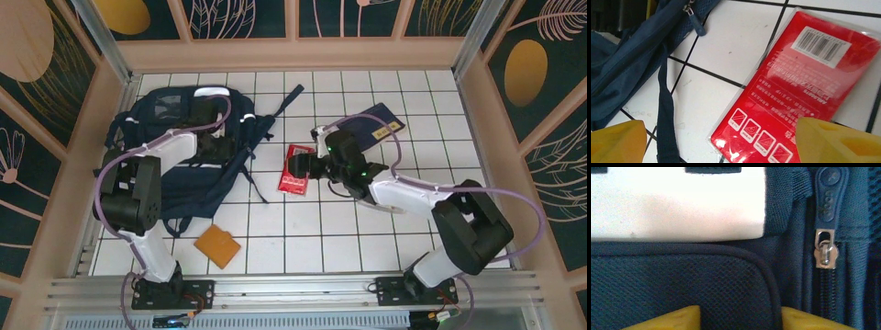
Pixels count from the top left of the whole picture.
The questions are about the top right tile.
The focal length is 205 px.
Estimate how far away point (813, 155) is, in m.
0.08
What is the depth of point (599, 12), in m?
0.22
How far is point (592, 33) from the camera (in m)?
0.31
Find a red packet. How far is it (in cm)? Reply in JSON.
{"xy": [798, 98], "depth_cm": 17.5}
